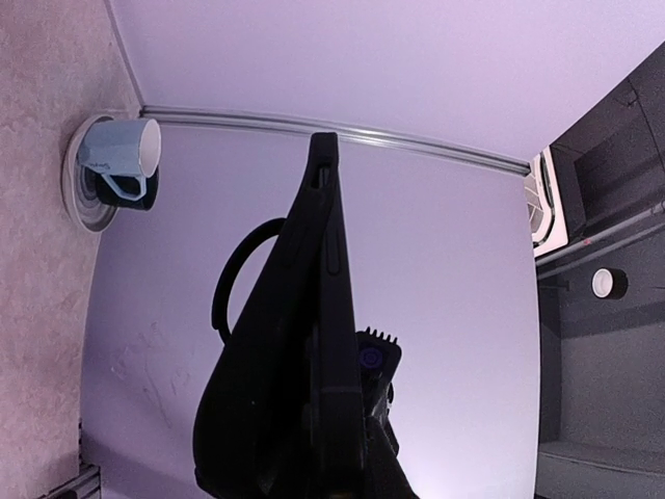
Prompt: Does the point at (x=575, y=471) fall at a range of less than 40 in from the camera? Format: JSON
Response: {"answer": false}

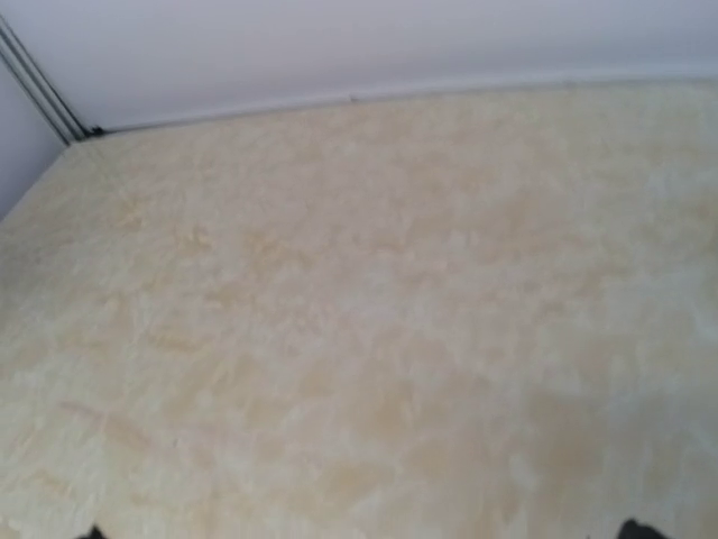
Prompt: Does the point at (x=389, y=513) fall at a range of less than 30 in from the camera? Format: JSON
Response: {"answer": true}

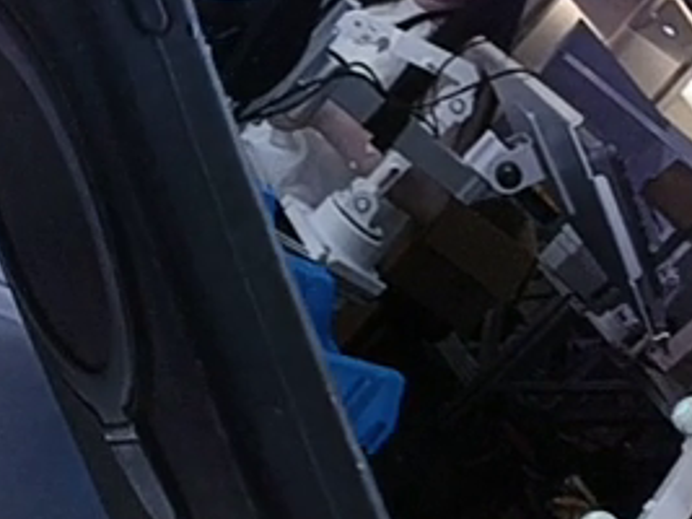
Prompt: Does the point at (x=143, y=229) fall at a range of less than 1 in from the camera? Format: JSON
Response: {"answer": false}

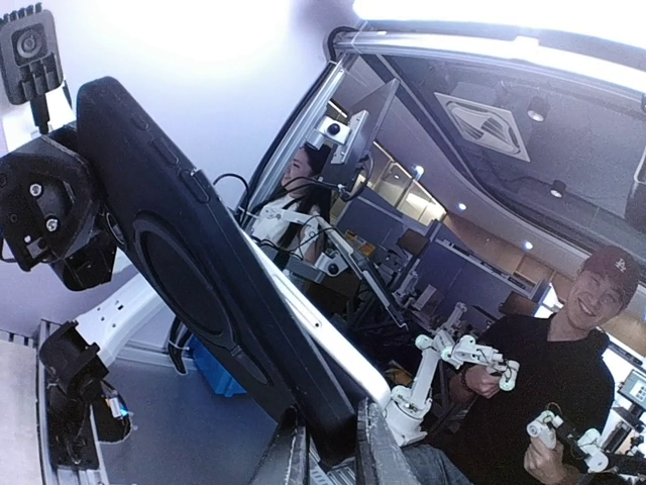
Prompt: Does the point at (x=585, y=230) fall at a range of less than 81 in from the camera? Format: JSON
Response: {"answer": false}

